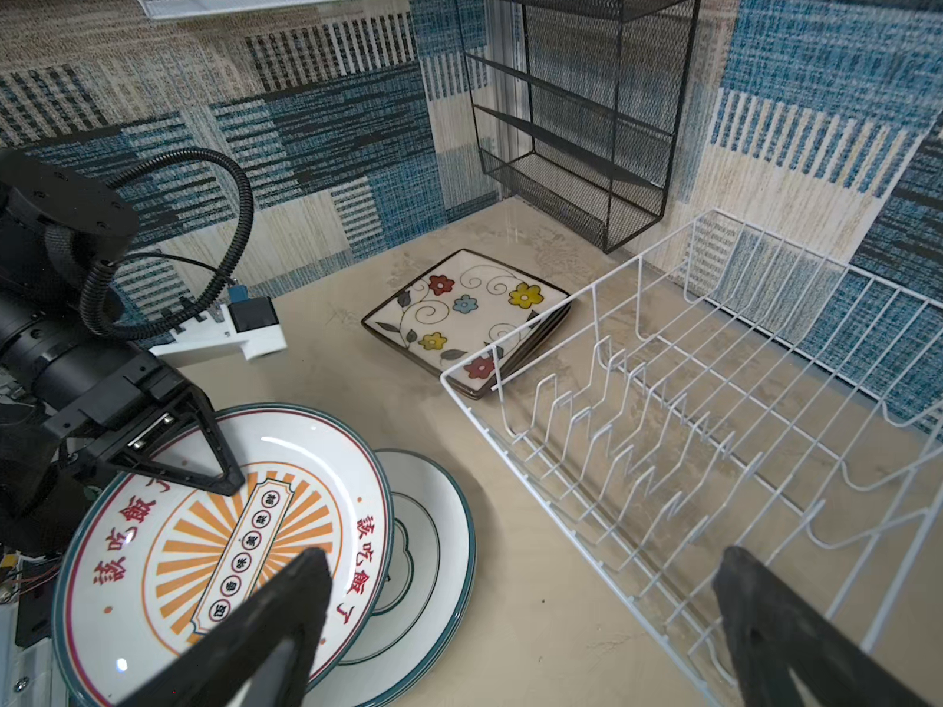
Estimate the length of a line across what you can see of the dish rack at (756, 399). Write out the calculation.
Real span ≈ 44.4 cm
Edges: (593, 566), (918, 293)
Span in pixels = √((918 - 593)² + (566 - 293)²) = 424 px
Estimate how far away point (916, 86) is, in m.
0.36
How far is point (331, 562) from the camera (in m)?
0.30
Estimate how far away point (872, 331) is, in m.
0.47
